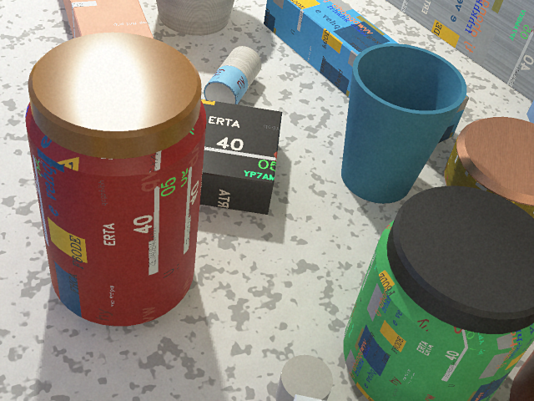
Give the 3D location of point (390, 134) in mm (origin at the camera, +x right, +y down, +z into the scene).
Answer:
(72, -39, 407)

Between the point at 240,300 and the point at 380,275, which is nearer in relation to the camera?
the point at 380,275

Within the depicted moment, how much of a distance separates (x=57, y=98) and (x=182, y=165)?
58 mm

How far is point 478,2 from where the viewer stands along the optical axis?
0.56 metres

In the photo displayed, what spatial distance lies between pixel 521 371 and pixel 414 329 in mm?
104

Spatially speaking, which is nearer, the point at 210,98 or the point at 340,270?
the point at 340,270

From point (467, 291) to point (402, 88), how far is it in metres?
0.20

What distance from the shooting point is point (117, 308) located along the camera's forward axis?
35.1 cm

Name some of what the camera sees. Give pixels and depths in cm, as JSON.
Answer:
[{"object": "cup", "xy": [390, 129], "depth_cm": 40.4}, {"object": "battery", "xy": [234, 76], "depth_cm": 49.2}]

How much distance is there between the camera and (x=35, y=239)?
0.40 m

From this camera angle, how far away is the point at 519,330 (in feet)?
0.97

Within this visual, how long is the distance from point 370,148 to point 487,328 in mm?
164

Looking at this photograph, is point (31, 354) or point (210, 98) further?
point (210, 98)

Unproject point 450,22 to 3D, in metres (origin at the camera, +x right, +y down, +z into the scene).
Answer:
(0.158, -0.153, 0.593)

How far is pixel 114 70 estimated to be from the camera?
299 mm

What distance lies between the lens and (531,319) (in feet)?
0.95

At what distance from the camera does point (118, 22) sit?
499mm

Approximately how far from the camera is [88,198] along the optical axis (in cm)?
29.3
